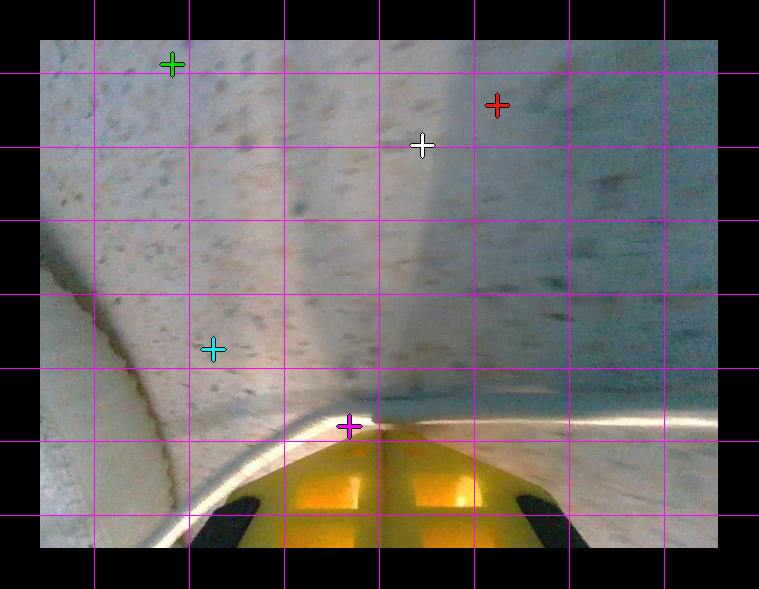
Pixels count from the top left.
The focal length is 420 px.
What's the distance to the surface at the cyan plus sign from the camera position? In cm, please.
From where the picture was taken, the surface at the cyan plus sign is about 11.3 cm away.
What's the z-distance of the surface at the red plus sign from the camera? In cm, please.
The z-distance from the camera to the surface at the red plus sign is 6.2 cm.
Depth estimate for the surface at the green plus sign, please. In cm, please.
The depth of the surface at the green plus sign is 8.7 cm.
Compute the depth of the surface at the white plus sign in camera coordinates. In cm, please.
In camera coordinates, the surface at the white plus sign has a depth of 6.9 cm.
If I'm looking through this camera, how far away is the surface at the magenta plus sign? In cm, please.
The range from the camera to the surface at the magenta plus sign is 9.9 cm.
